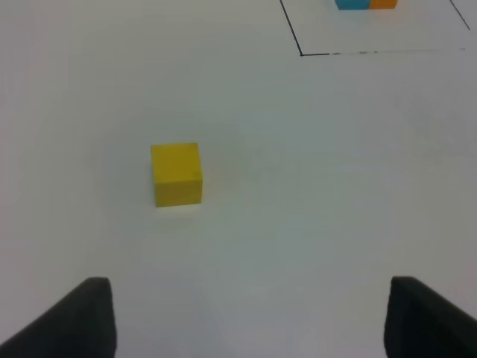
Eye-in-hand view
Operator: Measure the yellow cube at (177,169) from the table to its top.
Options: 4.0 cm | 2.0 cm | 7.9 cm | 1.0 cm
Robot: 4.0 cm
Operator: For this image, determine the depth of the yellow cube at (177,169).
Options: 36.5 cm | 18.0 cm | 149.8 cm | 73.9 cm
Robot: 36.5 cm
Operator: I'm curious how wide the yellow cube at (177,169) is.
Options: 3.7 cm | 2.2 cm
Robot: 3.7 cm
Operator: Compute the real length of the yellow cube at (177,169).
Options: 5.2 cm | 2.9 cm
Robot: 5.2 cm
